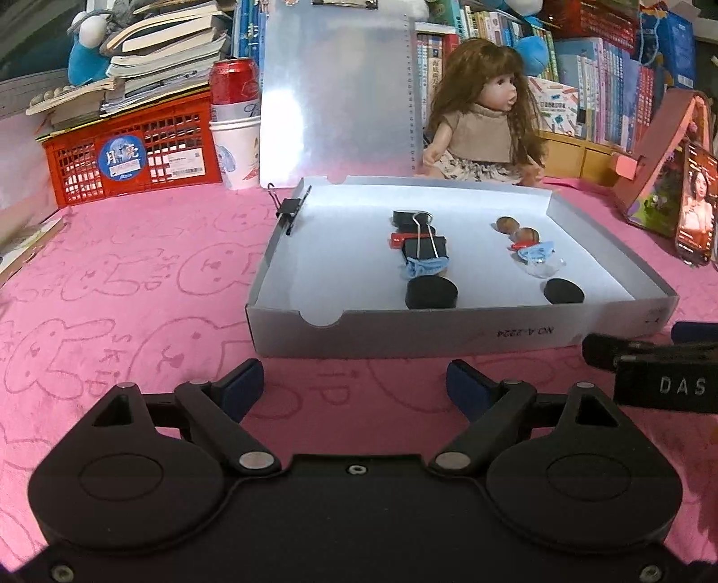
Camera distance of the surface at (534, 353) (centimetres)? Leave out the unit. 17.5
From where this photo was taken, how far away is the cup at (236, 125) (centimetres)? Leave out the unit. 37.3
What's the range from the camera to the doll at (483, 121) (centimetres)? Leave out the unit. 40.6
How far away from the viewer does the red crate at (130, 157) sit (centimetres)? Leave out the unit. 43.0
